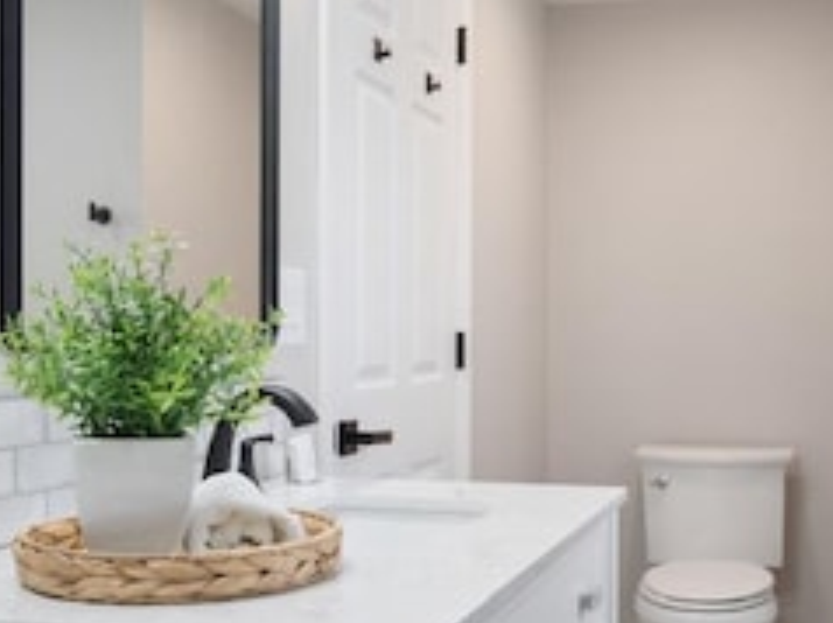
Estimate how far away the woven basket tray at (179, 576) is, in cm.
104.5
